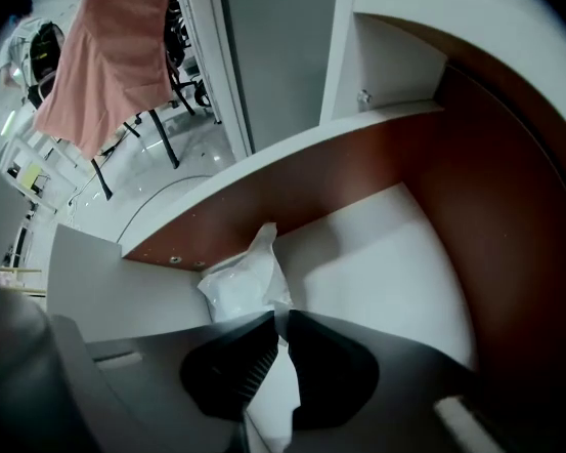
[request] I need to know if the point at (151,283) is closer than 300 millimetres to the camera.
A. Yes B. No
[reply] A
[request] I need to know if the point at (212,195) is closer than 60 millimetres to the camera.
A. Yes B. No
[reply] B
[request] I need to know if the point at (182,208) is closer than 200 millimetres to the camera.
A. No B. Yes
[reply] B
